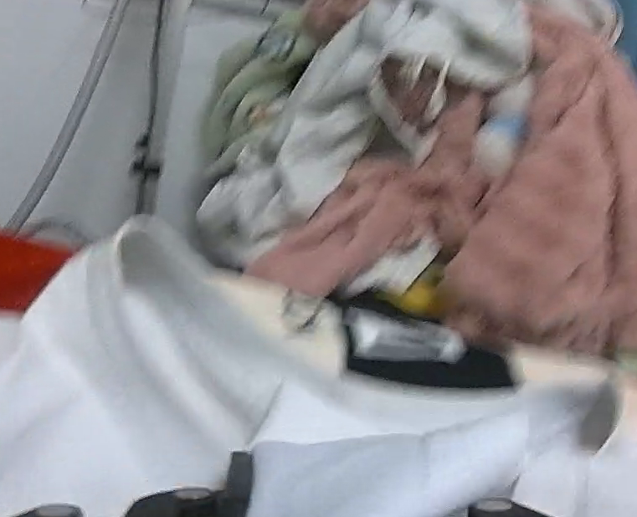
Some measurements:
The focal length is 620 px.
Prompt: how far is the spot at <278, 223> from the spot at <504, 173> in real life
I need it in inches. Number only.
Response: 13.7

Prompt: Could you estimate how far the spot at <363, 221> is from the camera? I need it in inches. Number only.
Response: 36.1

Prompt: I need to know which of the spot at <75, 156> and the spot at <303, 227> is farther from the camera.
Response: spot at <75, 156>

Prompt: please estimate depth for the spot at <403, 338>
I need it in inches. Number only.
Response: 12.9

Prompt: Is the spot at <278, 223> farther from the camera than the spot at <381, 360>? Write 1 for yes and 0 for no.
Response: 1

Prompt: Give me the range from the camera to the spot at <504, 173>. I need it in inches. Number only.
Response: 34.6

